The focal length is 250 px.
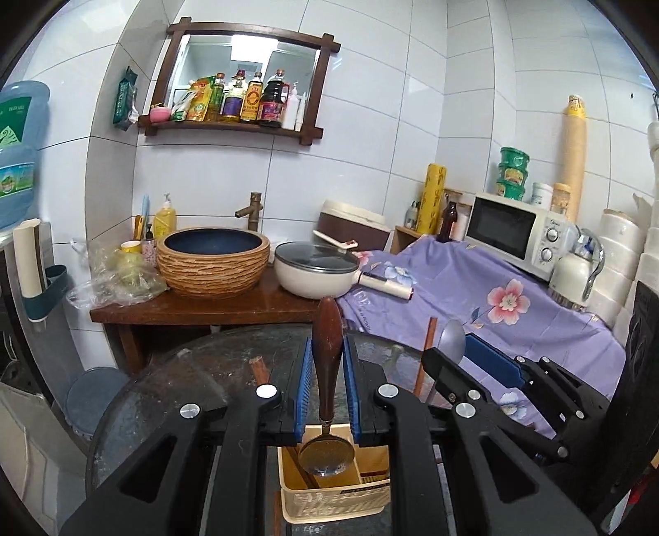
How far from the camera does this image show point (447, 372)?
0.126 meters

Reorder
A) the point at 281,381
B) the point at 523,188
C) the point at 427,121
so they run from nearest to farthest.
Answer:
1. the point at 281,381
2. the point at 523,188
3. the point at 427,121

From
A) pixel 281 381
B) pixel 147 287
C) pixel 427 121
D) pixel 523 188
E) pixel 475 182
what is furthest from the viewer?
pixel 427 121

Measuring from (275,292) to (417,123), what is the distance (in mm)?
1128

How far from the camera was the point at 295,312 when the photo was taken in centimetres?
71.8

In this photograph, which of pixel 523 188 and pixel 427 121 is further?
pixel 427 121

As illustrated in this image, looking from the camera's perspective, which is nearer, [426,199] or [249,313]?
[249,313]

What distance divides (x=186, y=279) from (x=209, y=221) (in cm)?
43.3

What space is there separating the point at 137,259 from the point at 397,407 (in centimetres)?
85.0

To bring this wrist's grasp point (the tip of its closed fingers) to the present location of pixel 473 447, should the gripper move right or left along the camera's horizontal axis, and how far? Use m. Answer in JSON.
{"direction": "right", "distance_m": 0.039}

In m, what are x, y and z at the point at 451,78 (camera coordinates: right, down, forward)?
(0.715, -1.158, 1.002)

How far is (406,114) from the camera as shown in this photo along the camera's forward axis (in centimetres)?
107.4

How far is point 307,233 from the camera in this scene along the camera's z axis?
114.9cm

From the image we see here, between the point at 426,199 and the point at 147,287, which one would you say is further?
the point at 426,199

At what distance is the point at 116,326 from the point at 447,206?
138.7cm

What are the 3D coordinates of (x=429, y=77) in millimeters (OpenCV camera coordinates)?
(569, -1133, 1015)

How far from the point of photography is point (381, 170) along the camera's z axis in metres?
1.157

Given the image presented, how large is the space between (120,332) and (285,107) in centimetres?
96.9

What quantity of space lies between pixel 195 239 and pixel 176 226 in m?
0.164

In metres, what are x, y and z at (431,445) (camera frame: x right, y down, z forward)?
(0.027, 0.045, 0.052)

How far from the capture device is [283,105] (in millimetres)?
790

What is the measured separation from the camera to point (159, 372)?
393 mm

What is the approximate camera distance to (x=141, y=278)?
59.4cm

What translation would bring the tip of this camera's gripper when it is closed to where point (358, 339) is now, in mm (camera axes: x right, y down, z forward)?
(76, 126, 511)

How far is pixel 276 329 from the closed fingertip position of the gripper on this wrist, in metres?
0.524

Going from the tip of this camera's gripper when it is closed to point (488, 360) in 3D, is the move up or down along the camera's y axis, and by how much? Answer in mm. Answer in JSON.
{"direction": "down", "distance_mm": 22}

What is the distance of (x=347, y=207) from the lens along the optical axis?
95.8 cm
